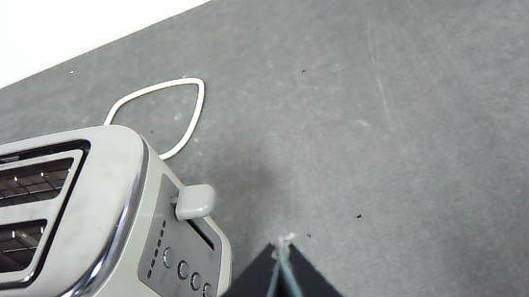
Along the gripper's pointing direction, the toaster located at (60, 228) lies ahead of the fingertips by 0.125 m.
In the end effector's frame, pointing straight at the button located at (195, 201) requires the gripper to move down.
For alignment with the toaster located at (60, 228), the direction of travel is left.
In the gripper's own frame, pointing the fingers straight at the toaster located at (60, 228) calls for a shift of 0.142 m left and 0.061 m down.
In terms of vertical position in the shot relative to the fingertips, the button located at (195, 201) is further up.
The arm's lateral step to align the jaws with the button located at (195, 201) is 0.068 m left.
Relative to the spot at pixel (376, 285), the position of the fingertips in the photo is higher.
